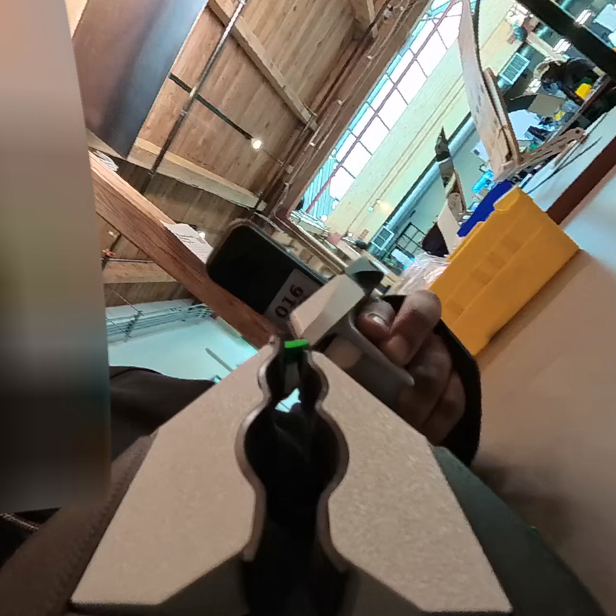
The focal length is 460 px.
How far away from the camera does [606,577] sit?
0.500ft

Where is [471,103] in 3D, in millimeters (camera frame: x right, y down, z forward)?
(469, -561, 1486)

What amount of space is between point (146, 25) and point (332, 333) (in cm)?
270.0

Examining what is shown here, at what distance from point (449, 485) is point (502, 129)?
1.322 metres

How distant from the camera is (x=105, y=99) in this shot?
245.4 cm

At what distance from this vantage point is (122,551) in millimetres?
64

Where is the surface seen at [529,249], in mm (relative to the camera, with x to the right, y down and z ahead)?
(253, -57, 557)

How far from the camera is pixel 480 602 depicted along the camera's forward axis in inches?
2.30

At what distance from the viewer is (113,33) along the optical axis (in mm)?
2449

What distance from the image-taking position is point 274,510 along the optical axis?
34.1 centimetres

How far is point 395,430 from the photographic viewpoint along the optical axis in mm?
95

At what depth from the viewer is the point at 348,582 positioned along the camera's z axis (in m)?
0.063

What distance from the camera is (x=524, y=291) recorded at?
565 mm

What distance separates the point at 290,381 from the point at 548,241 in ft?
1.638

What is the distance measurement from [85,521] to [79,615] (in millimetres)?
17

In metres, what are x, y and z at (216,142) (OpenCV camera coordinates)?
(-1.006, -1.683, 5.333)
